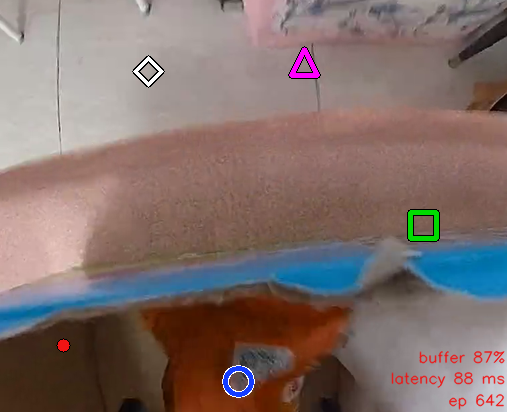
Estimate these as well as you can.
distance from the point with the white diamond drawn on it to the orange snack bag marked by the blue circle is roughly 0.899 m
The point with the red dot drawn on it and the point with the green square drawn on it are 0.162 m apart.
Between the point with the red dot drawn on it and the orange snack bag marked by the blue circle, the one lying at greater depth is the point with the red dot drawn on it.
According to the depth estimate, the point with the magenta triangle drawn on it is 0.901 m from the camera.
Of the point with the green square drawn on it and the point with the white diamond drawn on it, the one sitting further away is the point with the white diamond drawn on it.
